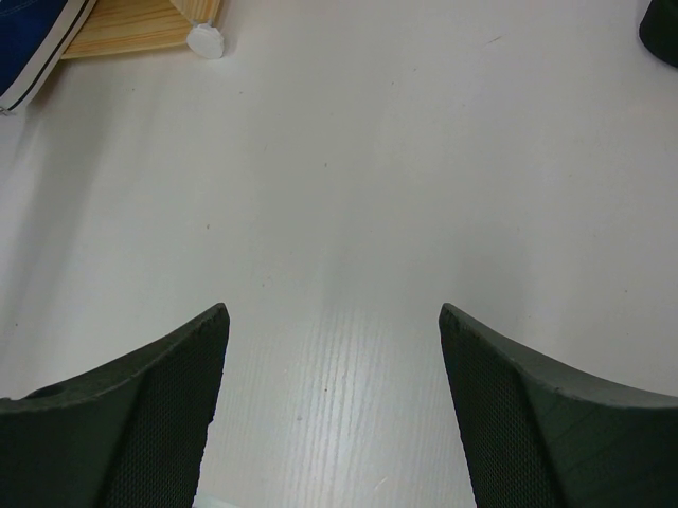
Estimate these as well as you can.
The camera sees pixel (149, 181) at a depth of 41.0cm.
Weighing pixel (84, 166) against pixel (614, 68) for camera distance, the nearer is pixel (614, 68).
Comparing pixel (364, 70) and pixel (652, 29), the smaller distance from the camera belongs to pixel (652, 29).
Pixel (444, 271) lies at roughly 28.7cm from the camera.
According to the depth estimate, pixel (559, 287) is 25.9cm from the camera.
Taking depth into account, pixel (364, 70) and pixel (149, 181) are 23.4cm apart.
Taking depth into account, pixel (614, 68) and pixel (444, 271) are 18.4cm apart.
